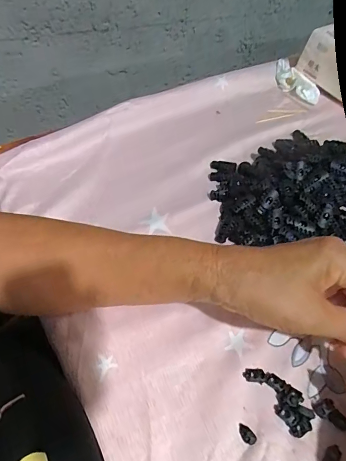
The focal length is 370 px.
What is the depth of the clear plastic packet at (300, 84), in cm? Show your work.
Opposite edges: (276, 64), (318, 102)
True span ≈ 8.4 cm
Apparent span = sqrt((318 - 276)^2 + (102 - 64)^2) = 57 px
Depth = focal length * true span / apparent span = 370 * 8.4 / 57 = 54.5 cm
